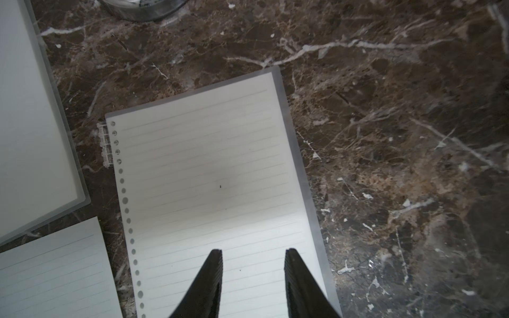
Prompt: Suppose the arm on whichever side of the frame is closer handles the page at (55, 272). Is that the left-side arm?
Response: yes

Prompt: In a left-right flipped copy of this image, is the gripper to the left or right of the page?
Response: left

